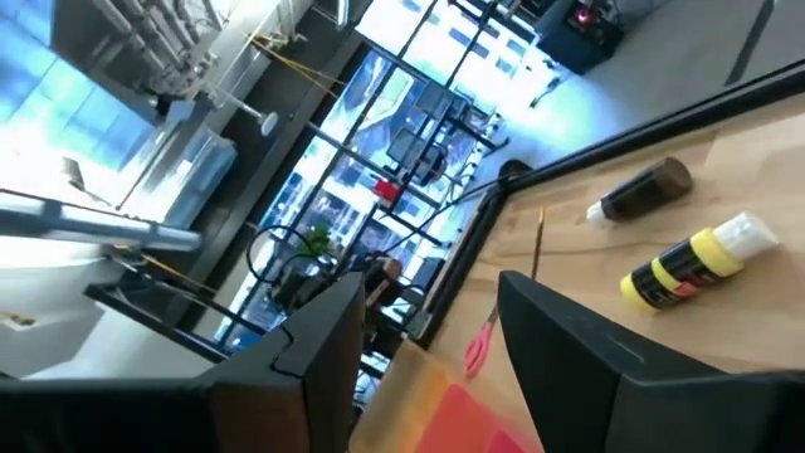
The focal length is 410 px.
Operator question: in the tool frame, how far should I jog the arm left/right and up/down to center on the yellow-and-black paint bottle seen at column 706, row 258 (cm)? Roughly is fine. Right 19cm; down 6cm
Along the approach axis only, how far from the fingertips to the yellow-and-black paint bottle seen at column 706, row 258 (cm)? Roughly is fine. 15cm
